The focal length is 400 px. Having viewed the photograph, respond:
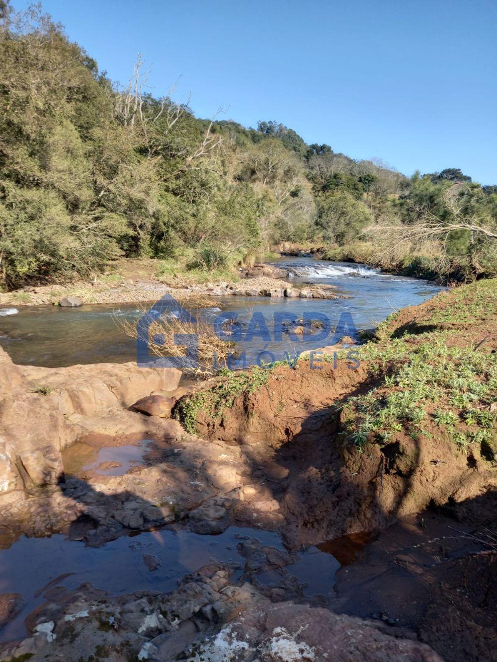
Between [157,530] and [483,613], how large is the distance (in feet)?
9.27

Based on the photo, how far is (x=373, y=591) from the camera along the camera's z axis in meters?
3.04

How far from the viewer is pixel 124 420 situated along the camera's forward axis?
21.2 feet

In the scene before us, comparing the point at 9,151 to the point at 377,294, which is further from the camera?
the point at 377,294

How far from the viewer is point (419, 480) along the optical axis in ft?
12.7

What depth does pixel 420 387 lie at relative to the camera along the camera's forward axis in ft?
15.4

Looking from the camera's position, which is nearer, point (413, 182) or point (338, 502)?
point (338, 502)

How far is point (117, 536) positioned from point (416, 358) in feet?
14.7

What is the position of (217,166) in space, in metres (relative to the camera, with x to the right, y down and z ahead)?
(-2.09, -11.08, 27.12)

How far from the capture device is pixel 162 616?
109 inches

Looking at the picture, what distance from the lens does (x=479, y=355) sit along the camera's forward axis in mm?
5695

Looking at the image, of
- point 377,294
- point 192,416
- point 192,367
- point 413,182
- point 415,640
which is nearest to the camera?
point 415,640

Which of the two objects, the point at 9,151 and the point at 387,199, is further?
the point at 387,199

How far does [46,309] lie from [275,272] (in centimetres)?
1381

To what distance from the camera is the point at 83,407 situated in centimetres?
659

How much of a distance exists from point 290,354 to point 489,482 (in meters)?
6.92

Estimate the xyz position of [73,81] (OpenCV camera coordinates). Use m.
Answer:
(-8.14, -11.59, 18.77)

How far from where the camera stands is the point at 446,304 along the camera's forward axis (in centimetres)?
1112

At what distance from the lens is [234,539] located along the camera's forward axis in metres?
3.96

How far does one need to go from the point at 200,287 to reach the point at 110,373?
1336 cm

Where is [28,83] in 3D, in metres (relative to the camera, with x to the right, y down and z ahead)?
(-8.57, -9.65, 15.72)

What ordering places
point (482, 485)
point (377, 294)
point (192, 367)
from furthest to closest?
1. point (377, 294)
2. point (192, 367)
3. point (482, 485)

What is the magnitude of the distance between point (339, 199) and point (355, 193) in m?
12.9
